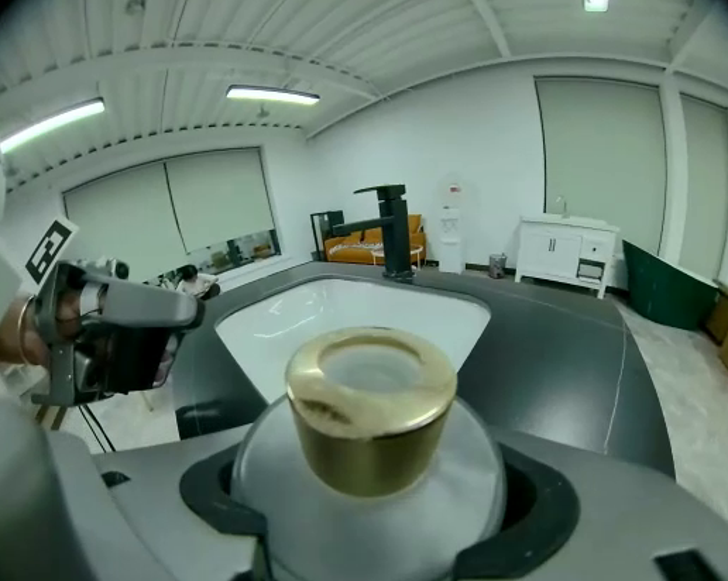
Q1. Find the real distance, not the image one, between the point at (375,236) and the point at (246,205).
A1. ~2.61 m

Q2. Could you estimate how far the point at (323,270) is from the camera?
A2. ~0.65 m

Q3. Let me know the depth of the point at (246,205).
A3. ~3.83 m

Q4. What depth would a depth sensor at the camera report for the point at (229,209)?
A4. ~3.61 m

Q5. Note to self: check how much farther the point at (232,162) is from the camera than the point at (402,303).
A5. ~3.10 m

